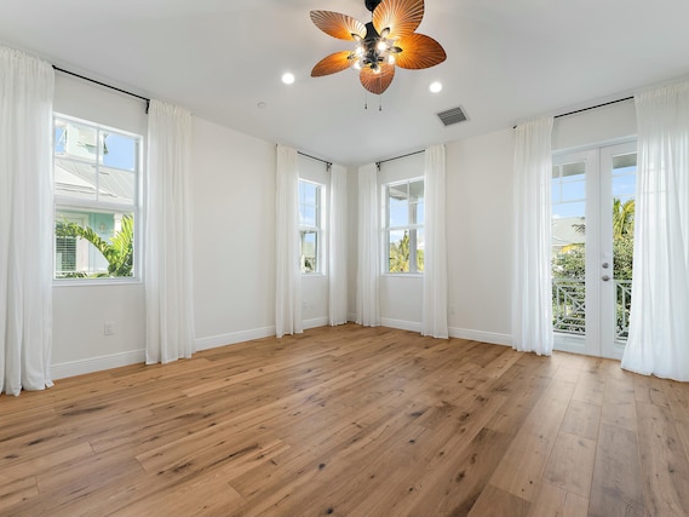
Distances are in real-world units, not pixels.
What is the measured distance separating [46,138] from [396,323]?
482cm

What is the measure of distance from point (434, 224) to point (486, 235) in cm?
75

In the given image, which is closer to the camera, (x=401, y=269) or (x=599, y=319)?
(x=599, y=319)

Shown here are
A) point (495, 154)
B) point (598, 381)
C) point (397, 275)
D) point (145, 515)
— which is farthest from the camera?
point (397, 275)

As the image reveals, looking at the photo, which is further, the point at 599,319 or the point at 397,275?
the point at 397,275

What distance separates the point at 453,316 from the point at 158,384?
12.2 ft

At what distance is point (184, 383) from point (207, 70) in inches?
116

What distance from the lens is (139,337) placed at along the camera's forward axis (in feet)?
11.4

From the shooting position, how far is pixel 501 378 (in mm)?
2928

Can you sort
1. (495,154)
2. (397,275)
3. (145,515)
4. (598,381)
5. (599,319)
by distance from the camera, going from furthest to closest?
(397,275) > (495,154) > (599,319) > (598,381) > (145,515)

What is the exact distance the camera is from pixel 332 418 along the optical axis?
219 cm

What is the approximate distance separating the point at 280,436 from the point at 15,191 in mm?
2978

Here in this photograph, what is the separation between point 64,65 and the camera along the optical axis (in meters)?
2.96

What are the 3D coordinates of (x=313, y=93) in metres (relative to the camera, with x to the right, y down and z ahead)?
(-0.34, -1.80, 3.46)

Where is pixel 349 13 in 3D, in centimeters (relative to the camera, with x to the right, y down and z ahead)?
(4, -189, 245)

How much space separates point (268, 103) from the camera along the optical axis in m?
3.66

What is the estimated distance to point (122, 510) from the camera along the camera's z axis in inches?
53.9

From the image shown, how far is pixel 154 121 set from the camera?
3.51 meters

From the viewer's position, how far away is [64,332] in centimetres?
303

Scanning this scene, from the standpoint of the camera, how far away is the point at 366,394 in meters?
2.59

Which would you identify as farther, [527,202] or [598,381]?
[527,202]

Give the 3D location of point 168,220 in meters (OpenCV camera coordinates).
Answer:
(-1.96, -0.42, 3.58)

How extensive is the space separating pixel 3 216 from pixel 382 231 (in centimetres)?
455
